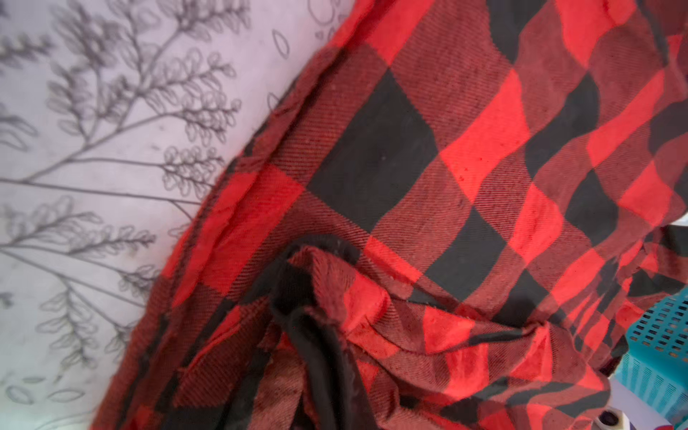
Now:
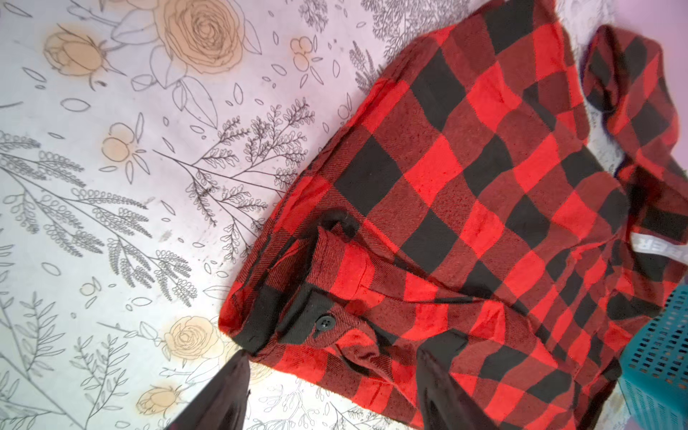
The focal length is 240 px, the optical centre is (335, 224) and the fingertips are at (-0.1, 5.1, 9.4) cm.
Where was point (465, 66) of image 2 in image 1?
out of view
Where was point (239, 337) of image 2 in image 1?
out of view
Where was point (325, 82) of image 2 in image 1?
out of view
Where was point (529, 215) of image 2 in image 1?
[592, 199]
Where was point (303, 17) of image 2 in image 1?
out of view
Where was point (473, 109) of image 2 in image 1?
[560, 22]
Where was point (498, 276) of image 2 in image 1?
[545, 286]
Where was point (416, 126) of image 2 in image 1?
[474, 51]
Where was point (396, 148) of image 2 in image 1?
[435, 99]
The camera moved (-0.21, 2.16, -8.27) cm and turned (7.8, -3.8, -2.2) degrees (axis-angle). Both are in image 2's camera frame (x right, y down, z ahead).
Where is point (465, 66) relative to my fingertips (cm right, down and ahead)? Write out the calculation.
Match in image 1: out of view, so can't triangulate
Depth by eye ≈ 17.6 cm
Right of the camera ≈ 9.5 cm
Down from the camera ≈ -10.8 cm
Offset = (right, down, depth) - fingertips = (9.5, -10.8, 17.6) - (-0.1, 5.1, 9.4) = (9.6, -15.9, 8.2) cm
Would closing now pinch that exact spot? no
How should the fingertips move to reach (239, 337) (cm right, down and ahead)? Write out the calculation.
Match in image 1: out of view, so can't triangulate
Depth by eye ≈ 13.8 cm
Right of the camera ≈ -5.5 cm
Down from the camera ≈ 6.0 cm
Offset = (right, down, depth) - fingertips = (-5.5, 6.0, 13.8) - (-0.1, 5.1, 9.4) = (-5.4, 0.9, 4.4) cm
Would closing now pinch that exact spot? no
